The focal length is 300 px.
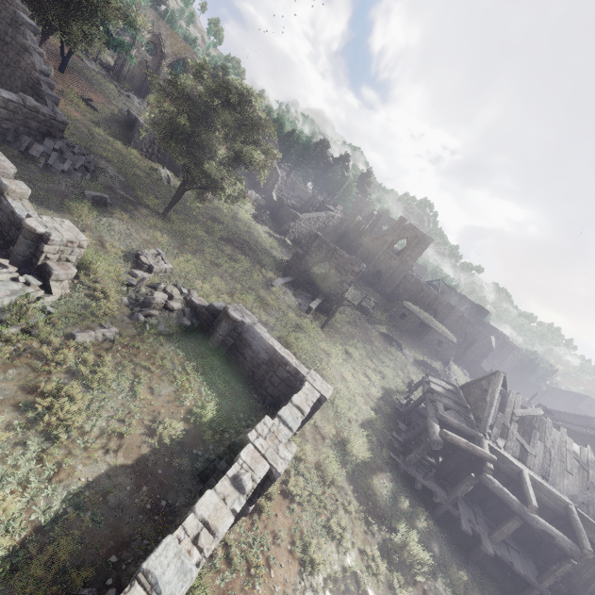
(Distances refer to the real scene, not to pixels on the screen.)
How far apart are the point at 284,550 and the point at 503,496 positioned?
1102 cm

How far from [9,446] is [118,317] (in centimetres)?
554

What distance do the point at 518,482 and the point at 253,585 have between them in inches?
580

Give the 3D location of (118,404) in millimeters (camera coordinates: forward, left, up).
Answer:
(8883, 5291, -3142)

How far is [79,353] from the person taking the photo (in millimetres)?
9261

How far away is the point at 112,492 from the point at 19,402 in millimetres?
3172

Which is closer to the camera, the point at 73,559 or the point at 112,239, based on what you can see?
the point at 73,559

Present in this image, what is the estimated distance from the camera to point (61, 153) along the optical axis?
670 inches

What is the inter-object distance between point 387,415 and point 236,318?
13.6 metres

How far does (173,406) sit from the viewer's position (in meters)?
10.0

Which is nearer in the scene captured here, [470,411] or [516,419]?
[516,419]

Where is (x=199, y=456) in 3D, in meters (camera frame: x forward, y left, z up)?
(9.30, 3.03, -4.92)

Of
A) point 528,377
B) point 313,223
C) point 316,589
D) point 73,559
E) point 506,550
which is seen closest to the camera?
point 73,559

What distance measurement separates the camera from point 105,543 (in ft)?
21.0

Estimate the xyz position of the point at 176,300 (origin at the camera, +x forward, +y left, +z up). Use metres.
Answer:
(13.78, 5.52, -0.12)

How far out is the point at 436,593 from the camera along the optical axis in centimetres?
1091

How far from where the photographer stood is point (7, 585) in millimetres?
5075

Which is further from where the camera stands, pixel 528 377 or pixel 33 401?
pixel 528 377

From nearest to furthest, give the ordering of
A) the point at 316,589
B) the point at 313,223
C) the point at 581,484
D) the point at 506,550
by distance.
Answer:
the point at 316,589 → the point at 506,550 → the point at 581,484 → the point at 313,223

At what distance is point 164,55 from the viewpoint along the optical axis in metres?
43.0

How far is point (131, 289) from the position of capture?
42.9 ft

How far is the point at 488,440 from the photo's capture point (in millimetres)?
16283

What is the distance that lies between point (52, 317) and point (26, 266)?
2195 millimetres
